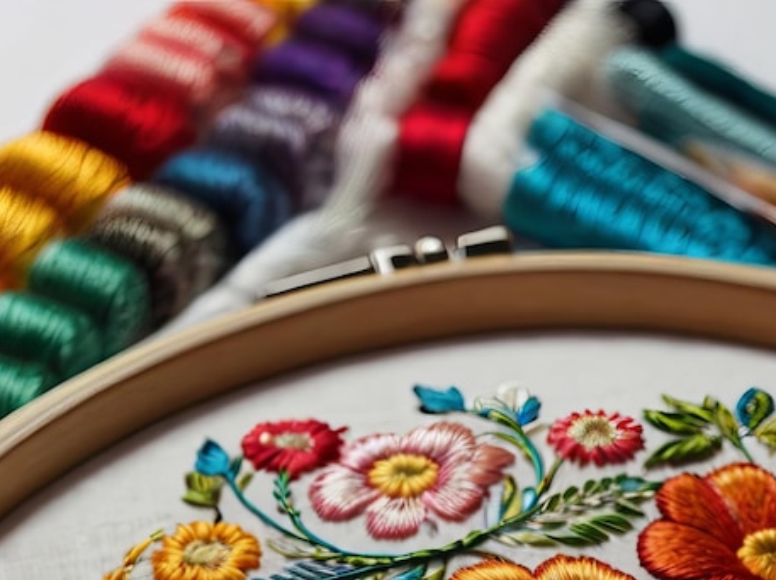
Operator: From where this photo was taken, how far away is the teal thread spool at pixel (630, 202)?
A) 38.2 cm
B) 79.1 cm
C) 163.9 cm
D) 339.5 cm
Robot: A
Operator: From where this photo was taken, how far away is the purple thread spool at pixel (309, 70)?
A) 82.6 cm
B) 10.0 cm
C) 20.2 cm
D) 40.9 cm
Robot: D
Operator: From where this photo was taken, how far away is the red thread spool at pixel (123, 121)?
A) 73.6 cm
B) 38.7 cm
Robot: B
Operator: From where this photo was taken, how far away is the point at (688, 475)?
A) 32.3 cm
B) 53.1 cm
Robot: A
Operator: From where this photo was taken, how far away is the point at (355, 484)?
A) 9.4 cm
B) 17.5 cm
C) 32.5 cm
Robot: C
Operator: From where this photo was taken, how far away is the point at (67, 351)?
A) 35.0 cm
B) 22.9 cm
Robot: A
